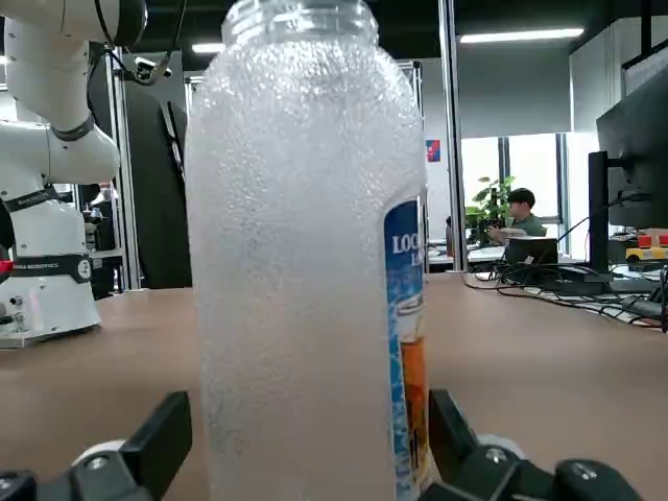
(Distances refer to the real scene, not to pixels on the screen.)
point-to-point distance the point at column 438, row 344–the point at column 39, row 267	26.6 inches.
camera-nearest of the point at column 263, row 403 and the point at column 487, row 323	The point at column 263, row 403.
viewer distance to the point at column 240, row 291	4.8 inches.
the point at column 591, row 385/the point at column 493, row 482 farther from lens	The point at column 591, row 385.
the point at column 438, row 344 depth value	22.2 inches.
lens-to-point at column 39, row 267 distance	27.2 inches.
the point at column 487, row 323 to the point at column 240, row 291 dist	25.1 inches.
the point at column 263, row 403–the point at column 591, row 385 distance	15.7 inches.
